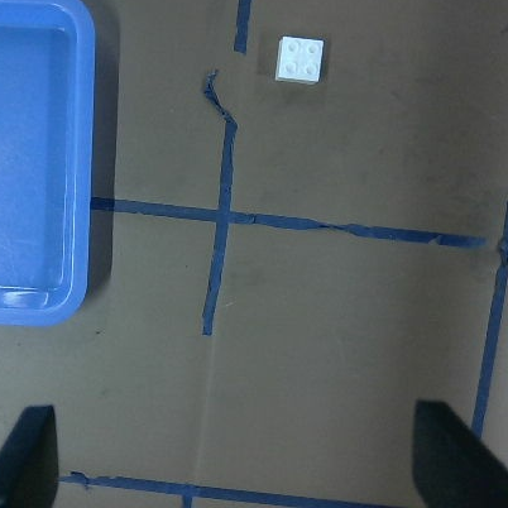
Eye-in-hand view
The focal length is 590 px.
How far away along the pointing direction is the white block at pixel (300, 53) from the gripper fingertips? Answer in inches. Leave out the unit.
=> 12.4
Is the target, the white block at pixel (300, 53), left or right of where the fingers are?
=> right
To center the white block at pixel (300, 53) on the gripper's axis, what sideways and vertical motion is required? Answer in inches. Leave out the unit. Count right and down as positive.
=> 2.9, -5.6
